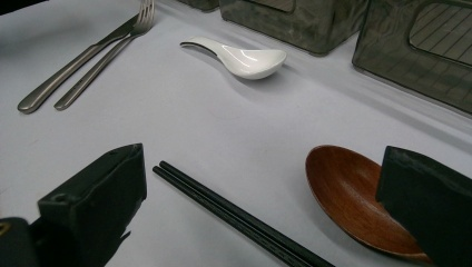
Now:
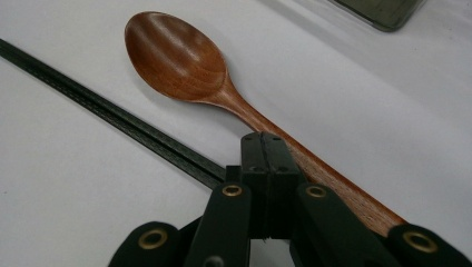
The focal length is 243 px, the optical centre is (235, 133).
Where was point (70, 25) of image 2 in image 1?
[225, 148]
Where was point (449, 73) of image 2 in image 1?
out of view
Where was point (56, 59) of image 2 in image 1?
[217, 184]
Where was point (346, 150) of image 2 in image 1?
out of view
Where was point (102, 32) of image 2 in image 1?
[259, 157]
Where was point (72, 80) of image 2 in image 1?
[240, 210]
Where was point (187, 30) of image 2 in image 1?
[365, 165]
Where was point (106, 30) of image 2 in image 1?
[262, 155]
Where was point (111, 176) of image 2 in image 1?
out of view
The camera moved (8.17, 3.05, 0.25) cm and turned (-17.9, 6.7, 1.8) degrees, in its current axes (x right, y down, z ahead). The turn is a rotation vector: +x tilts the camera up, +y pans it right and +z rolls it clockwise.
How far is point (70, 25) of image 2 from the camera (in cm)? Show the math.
Same point in image 1: (225, 148)
Lens distortion: small
With the camera's turn undone = (225, 148) rotated by (17.9, -6.7, -1.8) degrees = (195, 71)
Shift in x = 195 - 70 = 125 px
Pixels from centre = 195 - 235 = -40 px
Depth = (focal length * move right - pixels from centre * move ahead) / shift = (243 * 8.17 - (-40) * 0.25) / 125 = (1985.31 - (-10)) / 125 = 1995.31 / 125 = 16.0 cm
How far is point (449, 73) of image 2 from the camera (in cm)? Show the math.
Same point in image 1: out of view, so can't triangulate
Depth ≈ 13.0 cm
